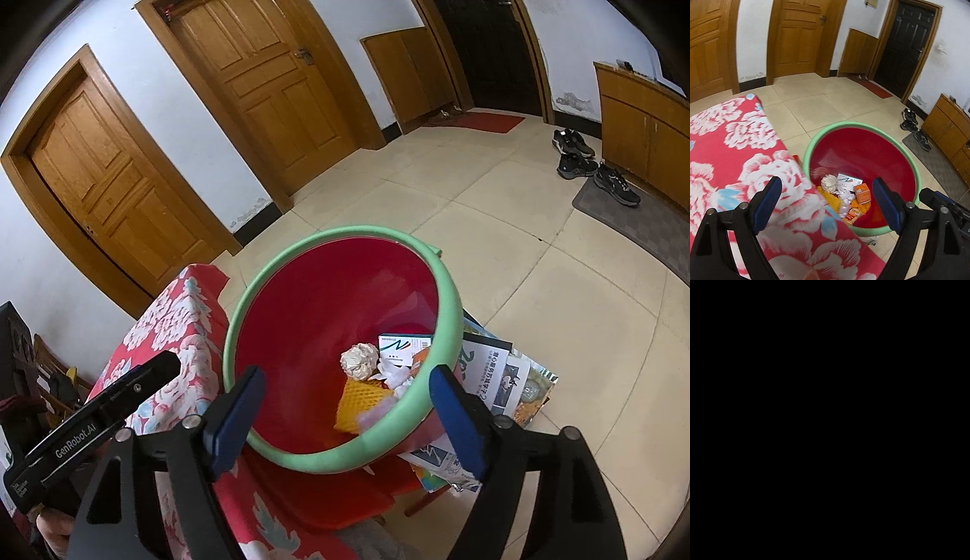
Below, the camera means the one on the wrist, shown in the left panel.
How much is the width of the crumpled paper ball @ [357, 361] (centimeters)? 6.3 cm
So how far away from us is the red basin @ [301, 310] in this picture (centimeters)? 34.8 cm
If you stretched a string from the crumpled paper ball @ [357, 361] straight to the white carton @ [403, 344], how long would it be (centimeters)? 7.8 cm
